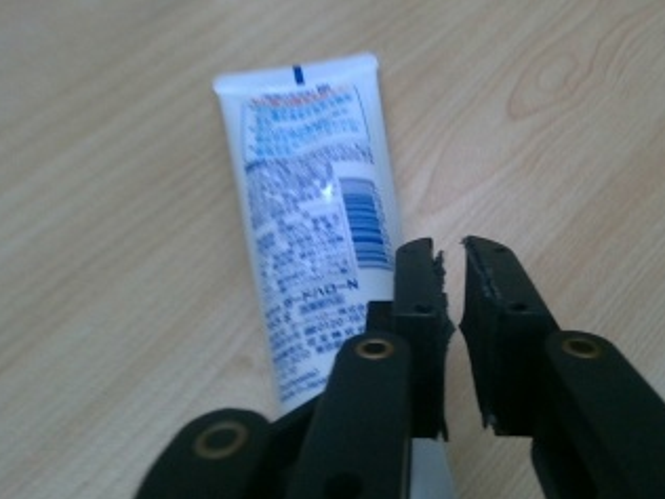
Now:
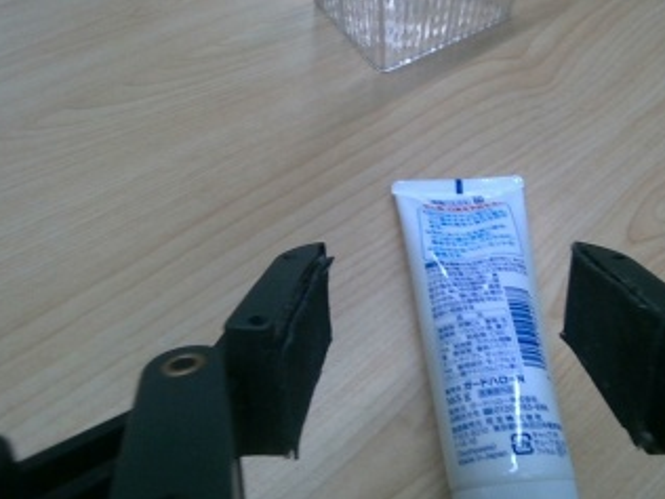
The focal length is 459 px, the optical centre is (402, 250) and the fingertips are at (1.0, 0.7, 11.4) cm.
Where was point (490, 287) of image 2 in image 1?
[321, 182]
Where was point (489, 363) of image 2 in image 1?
[314, 271]
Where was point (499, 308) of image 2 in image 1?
[331, 204]
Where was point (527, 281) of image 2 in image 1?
[372, 170]
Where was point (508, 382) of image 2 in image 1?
[336, 290]
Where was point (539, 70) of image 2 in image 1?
out of view
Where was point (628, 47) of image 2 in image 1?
out of view
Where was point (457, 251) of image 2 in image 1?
[288, 147]
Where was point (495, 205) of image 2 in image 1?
[341, 90]
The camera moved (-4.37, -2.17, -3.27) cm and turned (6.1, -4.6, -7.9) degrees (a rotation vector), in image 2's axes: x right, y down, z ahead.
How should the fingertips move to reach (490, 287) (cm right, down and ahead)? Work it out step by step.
In image 1: (321, 182)
Lens distortion: small
Corrected for the turn = (321, 182) rotated by (-6.1, 4.6, 7.9) degrees = (366, 224)
Disparity in x = 366 − 490 = -124 px
Pixels from centre = 366 − 402 = -36 px
Depth = (focal length × move right − pixels from centre × move ahead) / disparity = (459 × (-4.37) − (-36) × (-3.27)) / (-124) = (-2005.83 − 117.72) / (-124) = -2123.55 / (-124) = 17.1 cm
Right of the camera = (x − centre x) × depth / focal length = (490 − 402) × 17.1 / 459 = 3.3 cm
Down from the camera = (y − centre y) × depth / focal length = (287 − 250) × 17.1 / 459 = 1.4 cm
Offset = (right, down, depth) − fingertips = (3.3, 1.4, 17.1) − (1.0, 0.7, 11.4) = (2.3, 0.7, 5.7) cm
If I closed now, would that point be between the fingertips? no
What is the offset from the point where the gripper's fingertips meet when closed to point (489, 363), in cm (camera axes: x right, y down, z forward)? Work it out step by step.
In image 1: (314, 271)
Lens distortion: small
Corrected for the turn = (314, 271) rotated by (-6.1, 4.6, 7.9) degrees = (346, 310)
Disparity in x = 346 − 489 = -143 px
Pixels from centre = 346 − 402 = -56 px
Depth = (focal length × move right − pixels from centre × move ahead) / disparity = (459 × (-4.37) − (-56) × (-3.27)) / (-143) = (-2005.83 − 183.12) / (-143) = -2188.95 / (-143) = 15.3 cm
Right of the camera = (x − centre x) × depth / focal length = (489 − 402) × 15.3 / 459 = 2.9 cm
Down from the camera = (y − centre y) × depth / focal length = (363 − 250) × 15.3 / 459 = 3.8 cm
Offset = (right, down, depth) − fingertips = (2.9, 3.8, 15.3) − (1.0, 0.7, 11.4) = (1.9, 3.1, 3.9) cm
If I closed now, would that point be between the fingertips? no
